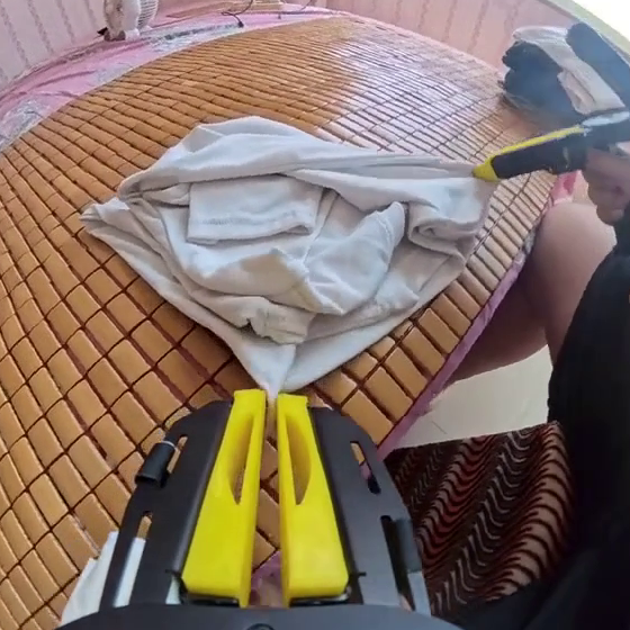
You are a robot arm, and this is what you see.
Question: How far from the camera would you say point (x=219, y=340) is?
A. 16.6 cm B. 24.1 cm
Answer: B

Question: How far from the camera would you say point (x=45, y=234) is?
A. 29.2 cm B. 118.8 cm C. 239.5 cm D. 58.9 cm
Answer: A

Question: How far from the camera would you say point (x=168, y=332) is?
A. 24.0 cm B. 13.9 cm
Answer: A

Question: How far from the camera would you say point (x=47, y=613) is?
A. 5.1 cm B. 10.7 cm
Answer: B

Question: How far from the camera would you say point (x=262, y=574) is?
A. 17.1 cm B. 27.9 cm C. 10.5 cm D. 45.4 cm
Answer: A

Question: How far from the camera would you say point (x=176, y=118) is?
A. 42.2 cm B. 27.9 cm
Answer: A

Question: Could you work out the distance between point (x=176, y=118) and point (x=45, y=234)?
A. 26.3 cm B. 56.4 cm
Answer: A

